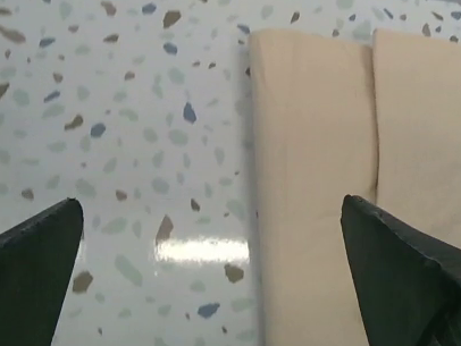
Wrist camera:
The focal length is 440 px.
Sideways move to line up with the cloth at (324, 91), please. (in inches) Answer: 3.9 in to the right
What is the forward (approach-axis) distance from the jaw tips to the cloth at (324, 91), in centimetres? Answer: 24.5 cm
